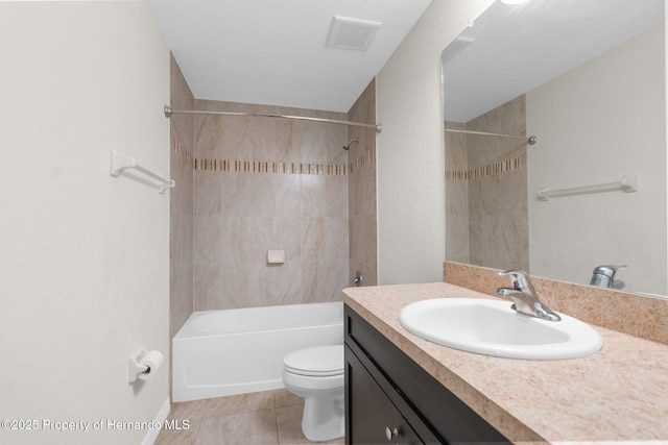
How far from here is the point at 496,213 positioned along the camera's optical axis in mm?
1210

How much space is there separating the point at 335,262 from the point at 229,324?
1132 millimetres

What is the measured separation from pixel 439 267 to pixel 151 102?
69.7 inches

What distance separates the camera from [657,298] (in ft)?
2.25

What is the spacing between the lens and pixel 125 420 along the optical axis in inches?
50.7

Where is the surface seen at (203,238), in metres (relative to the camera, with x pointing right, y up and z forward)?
(-1.18, -0.14, 2.68)

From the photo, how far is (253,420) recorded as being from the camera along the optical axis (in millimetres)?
1759

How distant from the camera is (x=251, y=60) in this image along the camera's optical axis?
208cm

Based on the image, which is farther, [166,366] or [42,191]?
[166,366]

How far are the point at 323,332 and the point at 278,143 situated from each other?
1.78m

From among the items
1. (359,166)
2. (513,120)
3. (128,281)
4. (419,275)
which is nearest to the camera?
(513,120)

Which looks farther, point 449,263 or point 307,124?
point 307,124

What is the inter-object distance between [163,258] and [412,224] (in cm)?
150

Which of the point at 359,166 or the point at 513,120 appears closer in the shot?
the point at 513,120

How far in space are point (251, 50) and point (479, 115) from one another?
1501 mm

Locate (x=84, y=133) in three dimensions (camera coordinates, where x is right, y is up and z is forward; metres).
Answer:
(-0.85, 0.30, 1.01)

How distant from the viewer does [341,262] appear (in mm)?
3018

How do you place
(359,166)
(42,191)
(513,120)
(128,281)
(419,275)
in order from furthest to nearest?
(359,166)
(419,275)
(128,281)
(513,120)
(42,191)

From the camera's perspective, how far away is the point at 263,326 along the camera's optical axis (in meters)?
2.73

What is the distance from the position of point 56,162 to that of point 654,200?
159 centimetres

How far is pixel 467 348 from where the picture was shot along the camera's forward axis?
61 cm

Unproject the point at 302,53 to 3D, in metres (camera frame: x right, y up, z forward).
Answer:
(-0.21, 1.13, 1.98)

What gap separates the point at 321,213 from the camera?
299 cm
